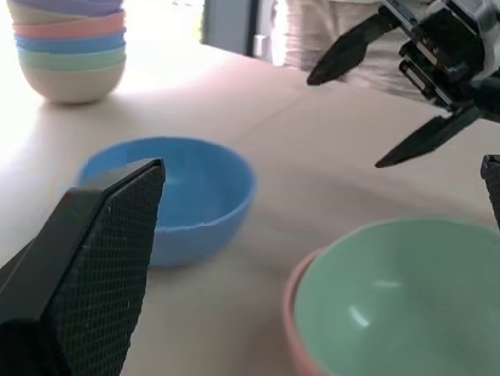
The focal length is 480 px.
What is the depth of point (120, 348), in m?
0.076
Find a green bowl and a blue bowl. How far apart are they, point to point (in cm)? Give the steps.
Green bowl: at (54, 62), depth ≈ 56.4 cm
Blue bowl: at (108, 41), depth ≈ 55.9 cm
Difference across the image ≈ 6.9 cm
Depth difference = 56.4 - 55.9 = 0.5 cm
Distance = sqrt(difference across the image^2 + depth difference^2) = sqrt(6.9^2 + 0.5^2) = 6.9 cm
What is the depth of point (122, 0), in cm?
56.1
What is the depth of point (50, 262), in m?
0.063
